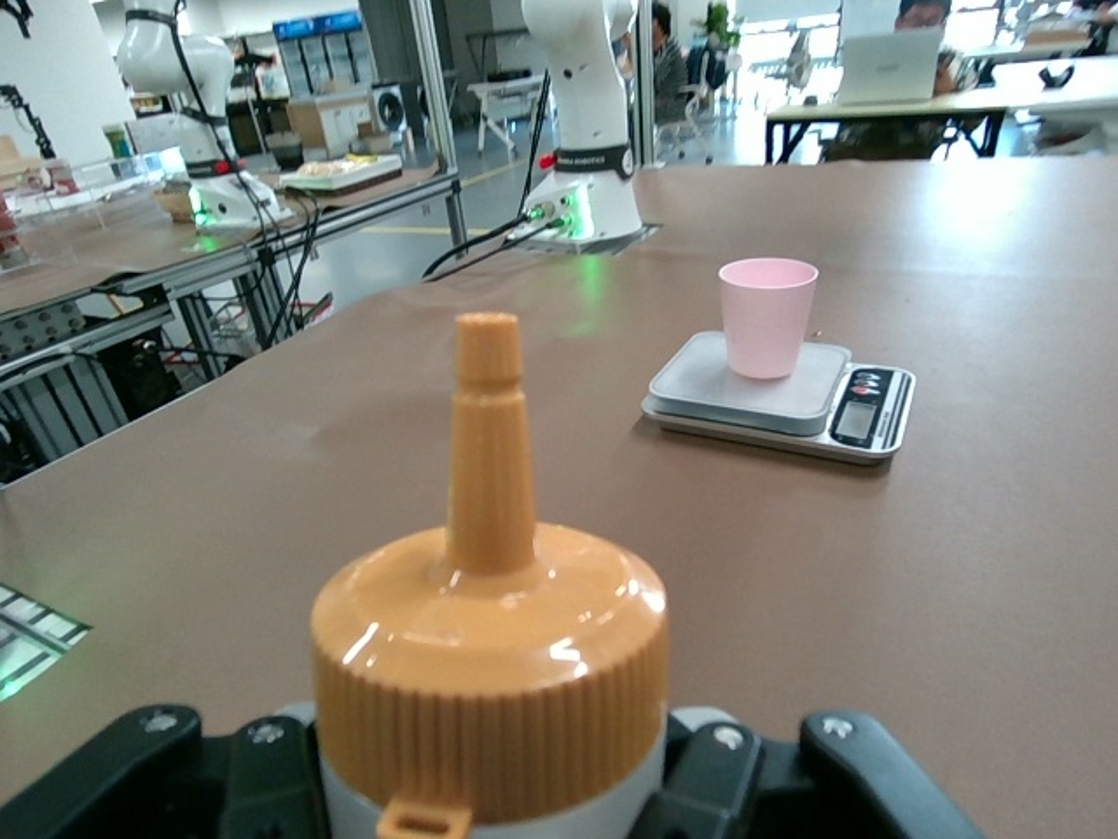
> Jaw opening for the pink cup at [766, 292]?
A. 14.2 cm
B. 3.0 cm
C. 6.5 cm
C
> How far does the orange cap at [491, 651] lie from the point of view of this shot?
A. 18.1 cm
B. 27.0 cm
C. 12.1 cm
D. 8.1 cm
D
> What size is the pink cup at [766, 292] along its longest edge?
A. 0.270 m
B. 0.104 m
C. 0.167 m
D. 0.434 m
B
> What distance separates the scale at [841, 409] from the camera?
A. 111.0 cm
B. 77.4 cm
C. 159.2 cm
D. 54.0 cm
D
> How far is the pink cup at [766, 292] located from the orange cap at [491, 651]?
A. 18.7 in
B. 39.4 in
A
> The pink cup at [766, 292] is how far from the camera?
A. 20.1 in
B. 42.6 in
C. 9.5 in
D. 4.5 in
A
